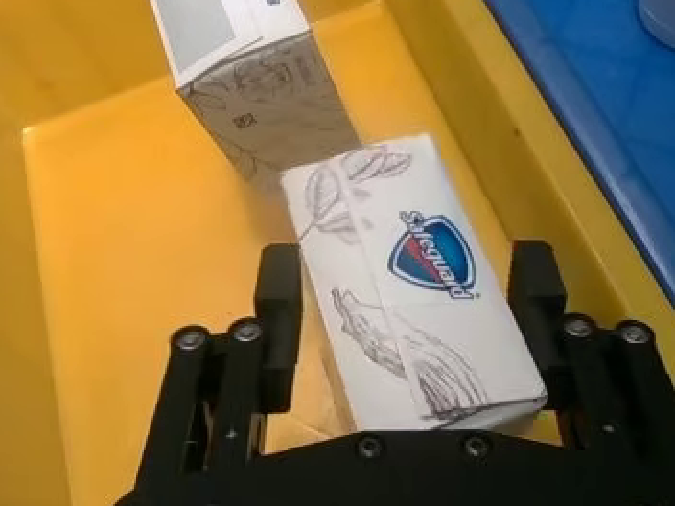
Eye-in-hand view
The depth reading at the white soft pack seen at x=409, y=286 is 14.6 cm.
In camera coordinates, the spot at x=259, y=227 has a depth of 27.0 cm.
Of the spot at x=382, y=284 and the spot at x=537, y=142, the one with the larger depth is the spot at x=537, y=142.
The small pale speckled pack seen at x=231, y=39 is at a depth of 15.9 cm.
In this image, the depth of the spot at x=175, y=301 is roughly 26.4 cm.
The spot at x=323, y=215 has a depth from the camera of 15.8 cm.
